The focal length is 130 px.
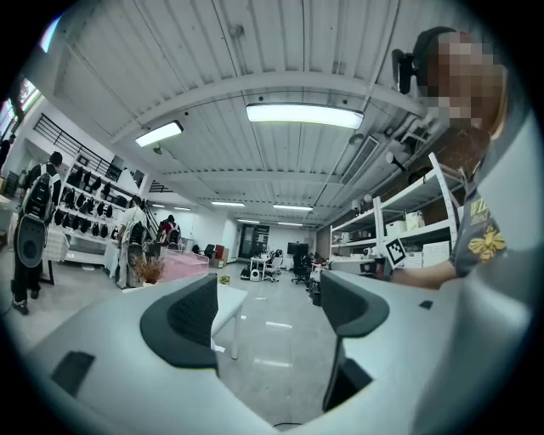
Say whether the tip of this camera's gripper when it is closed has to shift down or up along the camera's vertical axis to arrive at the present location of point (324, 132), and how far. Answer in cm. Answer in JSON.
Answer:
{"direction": "up", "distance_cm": 124.1}

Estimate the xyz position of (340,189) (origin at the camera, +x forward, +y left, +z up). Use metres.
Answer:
(3.053, -1.799, 0.638)

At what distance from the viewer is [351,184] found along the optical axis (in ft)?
7.67

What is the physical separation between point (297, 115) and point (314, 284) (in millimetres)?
3764

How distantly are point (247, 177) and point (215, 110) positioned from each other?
1542mm

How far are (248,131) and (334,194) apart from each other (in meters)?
2.82

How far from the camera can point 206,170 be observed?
117.39 inches

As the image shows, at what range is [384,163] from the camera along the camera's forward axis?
1.51 meters

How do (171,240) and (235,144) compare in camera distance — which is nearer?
(235,144)

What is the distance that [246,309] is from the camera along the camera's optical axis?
2055 mm

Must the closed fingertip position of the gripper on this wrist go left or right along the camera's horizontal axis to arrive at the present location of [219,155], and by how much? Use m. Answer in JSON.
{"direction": "left", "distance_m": 1.061}

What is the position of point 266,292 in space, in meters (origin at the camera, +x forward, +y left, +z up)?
(3.097, 0.117, -2.111)

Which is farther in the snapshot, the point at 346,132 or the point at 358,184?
the point at 358,184

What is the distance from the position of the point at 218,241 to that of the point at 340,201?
193.33 inches

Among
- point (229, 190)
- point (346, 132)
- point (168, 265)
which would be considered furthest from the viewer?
point (229, 190)

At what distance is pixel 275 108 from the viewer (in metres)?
1.04

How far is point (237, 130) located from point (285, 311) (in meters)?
3.32

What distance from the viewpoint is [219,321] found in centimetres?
53.9

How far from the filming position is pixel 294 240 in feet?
18.82

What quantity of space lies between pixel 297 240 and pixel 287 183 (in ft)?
10.83

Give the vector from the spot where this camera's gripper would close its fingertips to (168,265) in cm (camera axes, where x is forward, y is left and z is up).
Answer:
(68.6, 79.6, -34.8)

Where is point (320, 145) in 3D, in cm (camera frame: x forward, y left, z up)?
(187.2, -80.0, 110.9)

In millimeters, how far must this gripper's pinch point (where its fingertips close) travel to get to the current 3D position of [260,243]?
5789

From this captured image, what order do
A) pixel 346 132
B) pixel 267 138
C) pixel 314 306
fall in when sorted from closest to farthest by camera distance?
pixel 346 132, pixel 267 138, pixel 314 306

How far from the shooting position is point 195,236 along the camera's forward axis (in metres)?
5.26

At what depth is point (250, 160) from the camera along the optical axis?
8.147 feet

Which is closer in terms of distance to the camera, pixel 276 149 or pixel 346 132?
pixel 346 132
